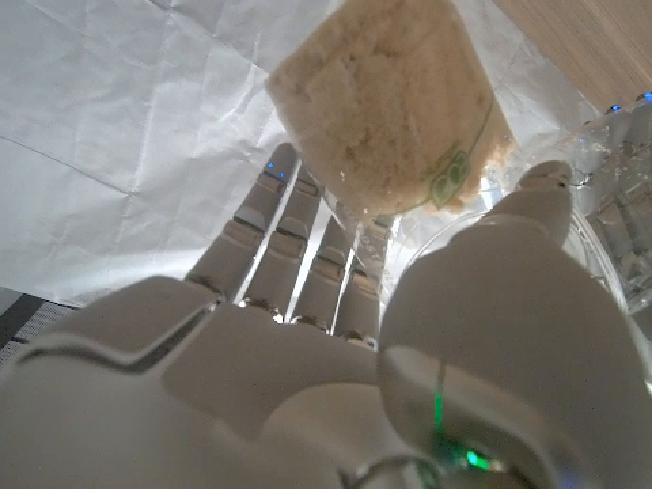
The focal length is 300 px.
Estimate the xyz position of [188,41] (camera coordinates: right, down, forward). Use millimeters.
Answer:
(-213, -289, 478)

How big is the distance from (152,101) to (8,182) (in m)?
0.34

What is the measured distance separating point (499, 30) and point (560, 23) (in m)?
0.10

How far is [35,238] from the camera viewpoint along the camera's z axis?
2.092ft

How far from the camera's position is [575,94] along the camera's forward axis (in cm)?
53.8

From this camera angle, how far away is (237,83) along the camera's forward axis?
1.651ft

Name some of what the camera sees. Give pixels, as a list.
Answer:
- sugar cup (389, 101)

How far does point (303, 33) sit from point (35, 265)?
0.72 m

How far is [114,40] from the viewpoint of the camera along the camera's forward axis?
1.568 feet

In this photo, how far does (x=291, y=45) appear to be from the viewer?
1.574 feet

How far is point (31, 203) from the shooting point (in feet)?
1.98

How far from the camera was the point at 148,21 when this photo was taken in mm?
467

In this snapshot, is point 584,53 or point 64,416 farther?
point 584,53

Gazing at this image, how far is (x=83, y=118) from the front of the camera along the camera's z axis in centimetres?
53.2

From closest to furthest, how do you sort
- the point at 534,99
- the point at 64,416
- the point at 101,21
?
the point at 64,416, the point at 101,21, the point at 534,99

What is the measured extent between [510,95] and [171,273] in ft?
2.41

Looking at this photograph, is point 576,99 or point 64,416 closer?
point 64,416

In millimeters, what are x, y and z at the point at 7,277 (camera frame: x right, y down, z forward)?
(-721, 71, 684)
